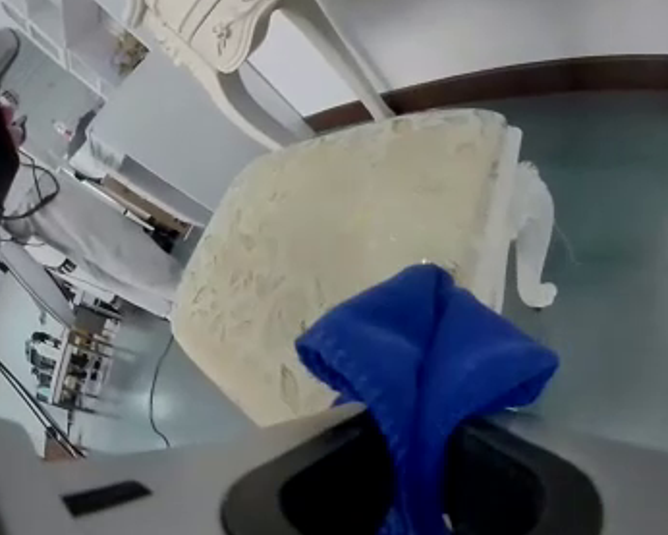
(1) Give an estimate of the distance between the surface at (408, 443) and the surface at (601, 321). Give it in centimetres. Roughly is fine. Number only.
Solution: 49
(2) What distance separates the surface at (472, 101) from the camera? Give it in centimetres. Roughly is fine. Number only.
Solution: 76
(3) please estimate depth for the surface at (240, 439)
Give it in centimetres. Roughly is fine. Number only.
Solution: 8
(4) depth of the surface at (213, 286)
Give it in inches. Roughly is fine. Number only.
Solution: 11
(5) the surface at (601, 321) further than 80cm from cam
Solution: No.
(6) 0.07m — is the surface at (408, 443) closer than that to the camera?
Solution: No.
